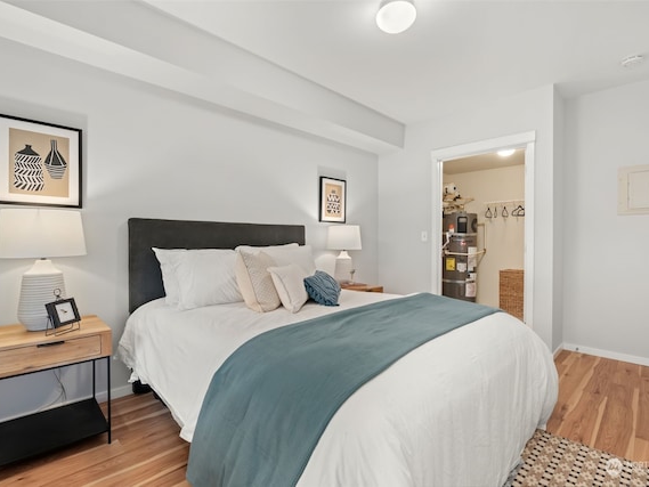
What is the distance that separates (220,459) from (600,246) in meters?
3.84

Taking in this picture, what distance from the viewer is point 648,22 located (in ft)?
7.51

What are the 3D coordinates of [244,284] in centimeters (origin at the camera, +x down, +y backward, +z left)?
(27, -226, 52)

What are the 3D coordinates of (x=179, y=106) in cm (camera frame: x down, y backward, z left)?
(-109, -277, 115)

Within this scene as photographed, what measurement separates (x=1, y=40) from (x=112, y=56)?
0.58 m

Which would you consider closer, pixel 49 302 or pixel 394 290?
pixel 49 302

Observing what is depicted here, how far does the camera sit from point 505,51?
8.65 ft

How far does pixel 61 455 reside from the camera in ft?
6.07

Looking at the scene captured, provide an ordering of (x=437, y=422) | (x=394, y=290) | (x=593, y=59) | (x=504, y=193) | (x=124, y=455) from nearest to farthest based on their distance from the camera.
(x=437, y=422) < (x=124, y=455) < (x=593, y=59) < (x=394, y=290) < (x=504, y=193)

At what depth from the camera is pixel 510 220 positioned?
551 centimetres

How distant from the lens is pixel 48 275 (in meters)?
1.97

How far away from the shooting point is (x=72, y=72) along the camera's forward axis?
227cm

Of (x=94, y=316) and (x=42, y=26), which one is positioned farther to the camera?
(x=94, y=316)

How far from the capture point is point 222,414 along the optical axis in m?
1.38

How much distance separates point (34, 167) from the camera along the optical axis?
212 cm

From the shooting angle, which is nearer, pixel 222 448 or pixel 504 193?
pixel 222 448

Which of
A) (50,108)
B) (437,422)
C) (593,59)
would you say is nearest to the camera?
(437,422)

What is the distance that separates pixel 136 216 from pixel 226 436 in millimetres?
1845

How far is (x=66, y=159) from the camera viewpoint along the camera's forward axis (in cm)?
223

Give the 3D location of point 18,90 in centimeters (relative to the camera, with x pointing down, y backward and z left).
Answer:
(-92, -209, 184)

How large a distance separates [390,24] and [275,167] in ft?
5.75

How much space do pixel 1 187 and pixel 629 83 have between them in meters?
5.00

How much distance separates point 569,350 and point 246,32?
4.16m
